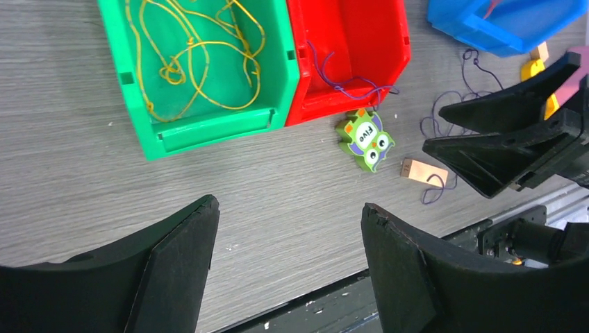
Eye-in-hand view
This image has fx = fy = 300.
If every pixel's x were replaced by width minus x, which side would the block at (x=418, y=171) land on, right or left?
left
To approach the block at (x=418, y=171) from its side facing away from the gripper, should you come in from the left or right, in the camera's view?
right
